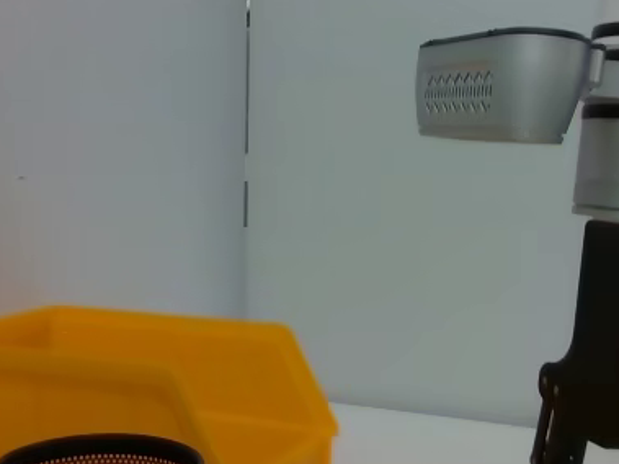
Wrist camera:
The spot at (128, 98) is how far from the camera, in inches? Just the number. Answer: 29.9
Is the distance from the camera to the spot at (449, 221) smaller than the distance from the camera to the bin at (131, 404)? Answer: No.
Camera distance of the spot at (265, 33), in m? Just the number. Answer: 0.925
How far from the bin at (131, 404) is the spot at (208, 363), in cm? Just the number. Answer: 12.4
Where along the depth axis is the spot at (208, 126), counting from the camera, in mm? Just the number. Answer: 880
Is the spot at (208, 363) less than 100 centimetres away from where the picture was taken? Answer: Yes.
